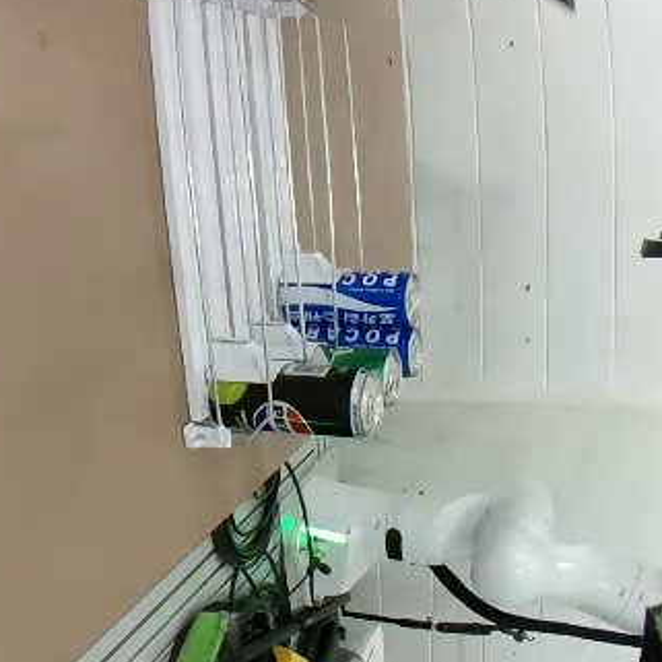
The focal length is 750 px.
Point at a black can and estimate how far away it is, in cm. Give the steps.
Location: (322, 401)
Opposite edges: (215, 400), (382, 400)
Apparent span = 382 - 215 = 167 px
Real span: about 13.3 cm
Depth = focal length * real span / apparent span = 750 * 13.3 / 167 = 59.7 cm
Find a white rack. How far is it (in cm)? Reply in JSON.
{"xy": [217, 25], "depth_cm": 58.1}
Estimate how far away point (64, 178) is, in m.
0.44
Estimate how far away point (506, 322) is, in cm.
209.2
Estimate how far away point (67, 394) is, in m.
0.46
